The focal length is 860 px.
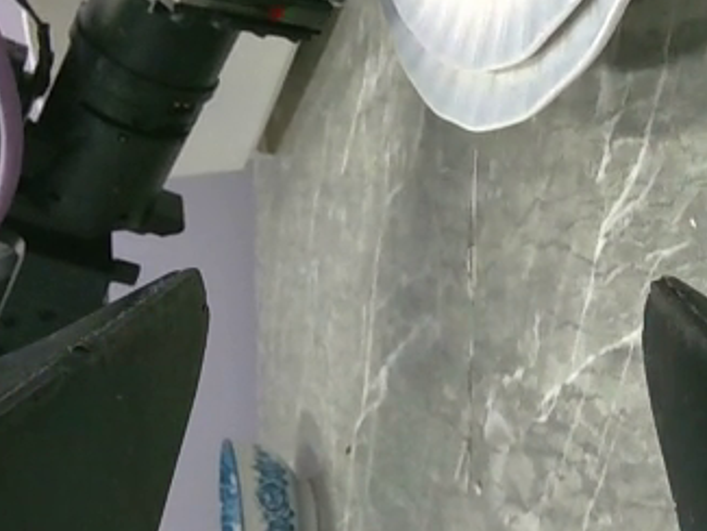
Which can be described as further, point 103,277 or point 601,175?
point 103,277

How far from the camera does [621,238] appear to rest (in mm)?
237

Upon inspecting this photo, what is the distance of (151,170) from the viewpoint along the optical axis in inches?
13.87

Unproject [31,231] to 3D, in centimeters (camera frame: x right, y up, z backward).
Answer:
(-12.4, 1.4, -34.7)

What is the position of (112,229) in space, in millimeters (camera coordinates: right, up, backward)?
(-97, 15, -360)

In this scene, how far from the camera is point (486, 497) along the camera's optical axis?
0.339 meters

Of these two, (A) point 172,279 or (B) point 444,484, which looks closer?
(A) point 172,279

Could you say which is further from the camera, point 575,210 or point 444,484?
point 444,484

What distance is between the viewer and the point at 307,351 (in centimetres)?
62.9

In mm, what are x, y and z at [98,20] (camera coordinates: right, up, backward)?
(-93, 90, -319)

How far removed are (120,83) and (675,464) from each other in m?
0.259

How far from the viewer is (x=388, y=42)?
42.1cm

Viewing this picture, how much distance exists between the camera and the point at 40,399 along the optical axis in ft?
0.317

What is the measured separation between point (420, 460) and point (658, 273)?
21.3cm

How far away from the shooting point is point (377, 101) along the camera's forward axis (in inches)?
17.46

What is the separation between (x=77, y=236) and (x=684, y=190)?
24.3 cm

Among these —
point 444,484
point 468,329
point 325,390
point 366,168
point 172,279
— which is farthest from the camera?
point 325,390

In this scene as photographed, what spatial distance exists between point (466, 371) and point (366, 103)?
6.90 inches

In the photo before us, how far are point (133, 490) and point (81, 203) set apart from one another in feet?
0.795

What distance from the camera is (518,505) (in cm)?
31.1

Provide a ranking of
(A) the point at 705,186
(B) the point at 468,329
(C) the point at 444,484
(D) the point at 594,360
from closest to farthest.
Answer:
1. (A) the point at 705,186
2. (D) the point at 594,360
3. (B) the point at 468,329
4. (C) the point at 444,484

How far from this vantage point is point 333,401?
0.563 metres

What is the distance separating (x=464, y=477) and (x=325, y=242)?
242 mm
